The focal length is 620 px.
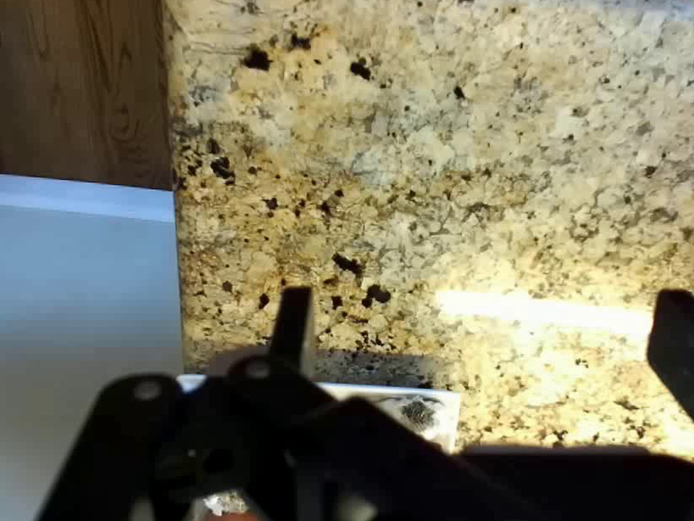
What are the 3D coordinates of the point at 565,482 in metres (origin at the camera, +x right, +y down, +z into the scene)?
(0.032, 0.032, 0.089)

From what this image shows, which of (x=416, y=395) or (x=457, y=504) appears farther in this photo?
(x=416, y=395)

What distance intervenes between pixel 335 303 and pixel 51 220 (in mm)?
1120

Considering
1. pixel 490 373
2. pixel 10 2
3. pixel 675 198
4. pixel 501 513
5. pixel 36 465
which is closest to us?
pixel 501 513

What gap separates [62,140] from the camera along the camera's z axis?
1.555m

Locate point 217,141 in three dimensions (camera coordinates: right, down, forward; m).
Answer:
(-0.105, -0.097, 0.511)

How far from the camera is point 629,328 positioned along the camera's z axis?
1.869ft

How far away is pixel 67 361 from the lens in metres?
1.094

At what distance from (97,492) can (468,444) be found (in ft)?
2.021

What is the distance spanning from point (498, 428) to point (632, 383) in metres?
0.140

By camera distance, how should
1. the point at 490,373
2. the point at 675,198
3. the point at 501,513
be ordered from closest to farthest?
the point at 501,513
the point at 675,198
the point at 490,373

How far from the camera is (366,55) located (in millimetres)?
468

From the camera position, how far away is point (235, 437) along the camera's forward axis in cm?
11.5

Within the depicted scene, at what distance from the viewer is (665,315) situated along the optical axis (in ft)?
0.500

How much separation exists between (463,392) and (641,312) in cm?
18.5

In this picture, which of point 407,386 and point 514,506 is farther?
point 407,386

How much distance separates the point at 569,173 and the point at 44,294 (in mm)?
1076

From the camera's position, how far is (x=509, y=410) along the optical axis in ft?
2.063

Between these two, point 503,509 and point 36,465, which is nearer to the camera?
point 503,509

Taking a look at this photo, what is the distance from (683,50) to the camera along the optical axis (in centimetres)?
44.7

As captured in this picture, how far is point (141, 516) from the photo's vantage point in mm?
83

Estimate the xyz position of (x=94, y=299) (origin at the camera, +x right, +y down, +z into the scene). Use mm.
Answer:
(-498, 76, 1249)
